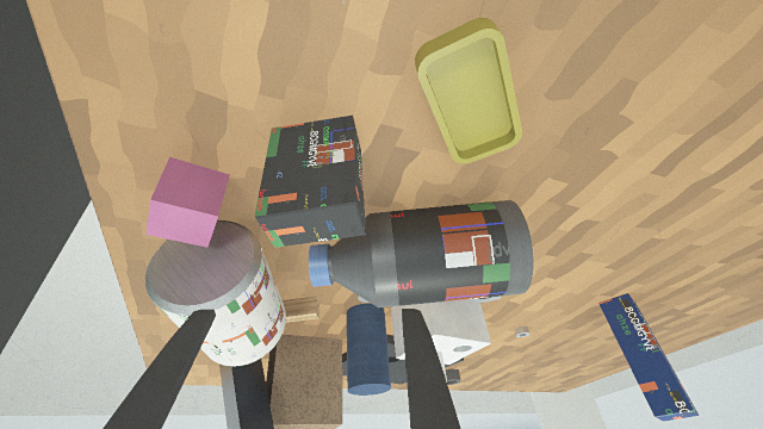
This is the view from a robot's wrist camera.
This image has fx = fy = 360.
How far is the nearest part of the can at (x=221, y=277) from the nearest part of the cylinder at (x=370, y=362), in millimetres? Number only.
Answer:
81
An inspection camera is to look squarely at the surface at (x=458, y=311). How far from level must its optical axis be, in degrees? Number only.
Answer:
0
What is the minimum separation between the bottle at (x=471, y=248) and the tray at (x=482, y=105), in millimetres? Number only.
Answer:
36
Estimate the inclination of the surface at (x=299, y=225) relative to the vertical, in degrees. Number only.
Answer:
90
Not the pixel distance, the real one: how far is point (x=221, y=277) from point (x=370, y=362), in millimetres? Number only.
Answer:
185
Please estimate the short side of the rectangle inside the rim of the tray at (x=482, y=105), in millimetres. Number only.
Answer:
34
